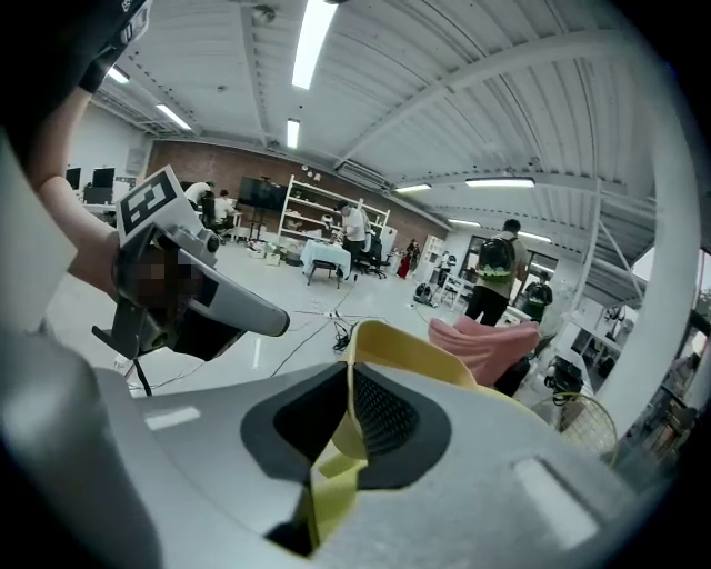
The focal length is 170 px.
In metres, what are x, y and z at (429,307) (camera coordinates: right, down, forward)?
(1.668, 0.581, 3.338)

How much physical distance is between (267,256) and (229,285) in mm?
3393

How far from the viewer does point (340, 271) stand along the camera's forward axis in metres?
2.985

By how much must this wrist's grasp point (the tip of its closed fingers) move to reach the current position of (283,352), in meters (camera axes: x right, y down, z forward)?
(-0.516, 0.519, 1.098)

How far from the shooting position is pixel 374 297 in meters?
3.009

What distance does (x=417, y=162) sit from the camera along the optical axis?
303.4 cm

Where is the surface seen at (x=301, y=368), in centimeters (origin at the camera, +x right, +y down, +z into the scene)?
(-35.8, 64.8, 111.9)

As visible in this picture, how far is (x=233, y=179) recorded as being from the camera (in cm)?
361.0

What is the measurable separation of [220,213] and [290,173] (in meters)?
2.143

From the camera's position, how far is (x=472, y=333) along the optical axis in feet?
3.991

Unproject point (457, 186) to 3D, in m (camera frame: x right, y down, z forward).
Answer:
(2.523, -2.223, 3.282)

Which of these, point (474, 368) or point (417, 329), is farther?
point (417, 329)

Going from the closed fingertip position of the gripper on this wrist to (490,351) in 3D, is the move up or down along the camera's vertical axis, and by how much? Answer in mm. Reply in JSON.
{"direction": "down", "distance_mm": 376}

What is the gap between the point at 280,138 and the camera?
3029 mm

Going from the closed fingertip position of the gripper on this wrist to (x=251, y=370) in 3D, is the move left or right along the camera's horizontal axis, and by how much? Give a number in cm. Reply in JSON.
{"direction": "left", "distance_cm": 65.5}

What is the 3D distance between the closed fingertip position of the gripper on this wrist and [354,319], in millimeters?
1978

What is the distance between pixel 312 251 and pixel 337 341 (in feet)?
4.781

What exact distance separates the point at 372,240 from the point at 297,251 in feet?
7.606

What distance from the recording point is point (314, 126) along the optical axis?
258.5 centimetres

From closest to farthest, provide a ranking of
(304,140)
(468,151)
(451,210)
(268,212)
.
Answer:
(468,151), (304,140), (268,212), (451,210)

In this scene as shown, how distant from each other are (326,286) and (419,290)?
2.050 meters

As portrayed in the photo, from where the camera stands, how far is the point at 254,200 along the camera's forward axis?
383.7cm

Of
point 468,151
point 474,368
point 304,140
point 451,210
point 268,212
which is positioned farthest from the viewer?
point 451,210

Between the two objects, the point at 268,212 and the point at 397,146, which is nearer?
the point at 397,146

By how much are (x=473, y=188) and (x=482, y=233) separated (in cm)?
260.2

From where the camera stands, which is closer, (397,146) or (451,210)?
(397,146)

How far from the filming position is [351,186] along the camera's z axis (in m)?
4.752
